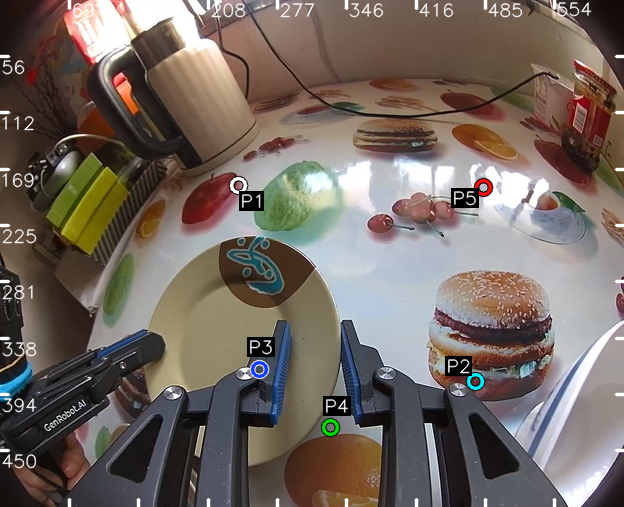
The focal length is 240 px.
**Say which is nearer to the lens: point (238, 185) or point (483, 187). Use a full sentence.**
Depth-wise, of point (238, 185) and point (483, 187), the nearer is point (483, 187).

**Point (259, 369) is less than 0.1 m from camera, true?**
Yes.

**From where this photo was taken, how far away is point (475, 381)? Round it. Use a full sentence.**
From where the picture was taken, point (475, 381) is about 0.10 m away.

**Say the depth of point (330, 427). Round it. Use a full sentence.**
The estimated depth of point (330, 427) from the camera is 0.11 m.

